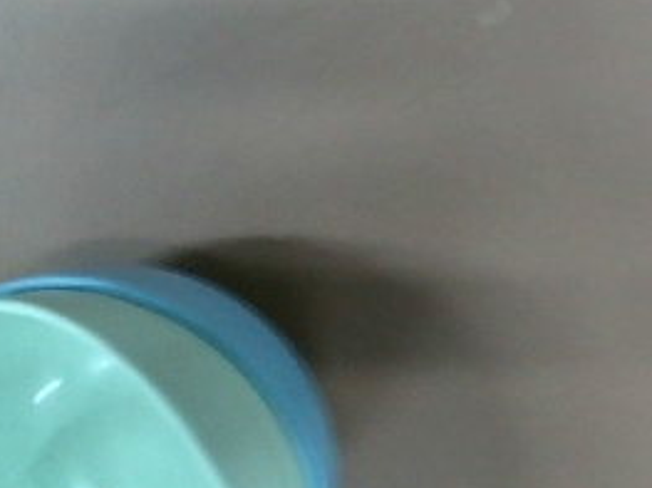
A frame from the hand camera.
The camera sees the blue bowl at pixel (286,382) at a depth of 0.281 meters.
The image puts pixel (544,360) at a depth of 0.291 meters.
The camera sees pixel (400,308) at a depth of 0.301 meters.
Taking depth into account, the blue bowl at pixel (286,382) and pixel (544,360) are 0.078 meters apart.
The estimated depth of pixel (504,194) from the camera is 0.278 meters.
